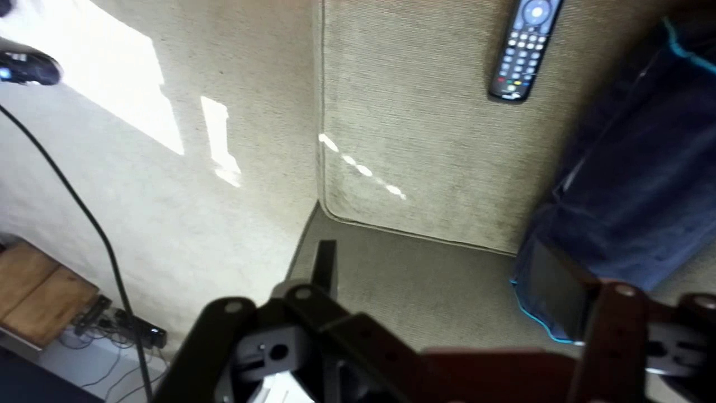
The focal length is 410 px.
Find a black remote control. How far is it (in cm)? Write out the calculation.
Location: (533, 18)
Opposite edges: (504, 41), (543, 55)
Apparent span = √((543 − 504)² + (55 − 41)²) = 41 px
Real span ≈ 4.6 cm
Depth = focal length × real span ÷ apparent span = 410 × 4.6 ÷ 41 = 46.0 cm
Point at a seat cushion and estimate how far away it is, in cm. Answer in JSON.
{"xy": [438, 157], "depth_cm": 60.9}
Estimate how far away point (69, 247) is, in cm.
220.6
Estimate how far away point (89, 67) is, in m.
1.258
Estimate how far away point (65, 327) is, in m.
2.289
